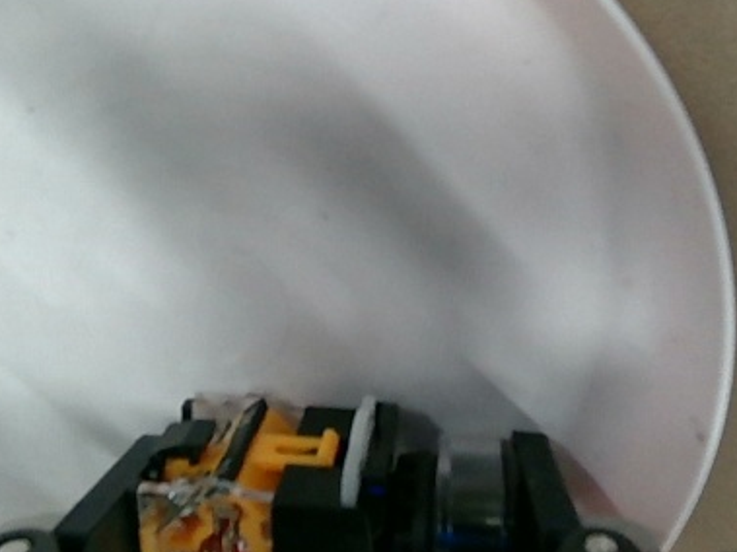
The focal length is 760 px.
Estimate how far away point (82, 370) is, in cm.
14.9
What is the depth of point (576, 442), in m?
0.137
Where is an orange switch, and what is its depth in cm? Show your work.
Location: (220, 549)
Edges: (139, 490), (271, 542)
Size in pixels = √((271 - 139)² + (542 - 490)²) = 142 px
Actual size ≈ 2.4 cm
Depth = focal length · actual size / size in pixels = 760 · 2.4 / 142 = 12.8 cm
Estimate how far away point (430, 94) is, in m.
0.125
